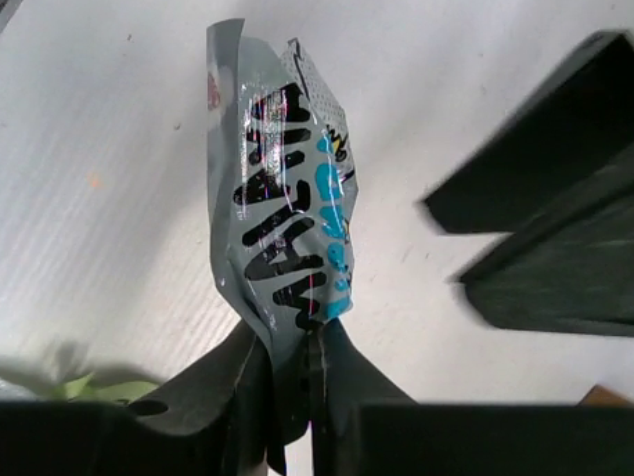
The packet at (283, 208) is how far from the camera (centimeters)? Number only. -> 10.3
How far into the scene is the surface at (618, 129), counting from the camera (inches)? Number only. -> 6.3
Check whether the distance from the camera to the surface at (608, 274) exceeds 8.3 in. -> no
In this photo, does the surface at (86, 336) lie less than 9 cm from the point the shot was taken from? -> no
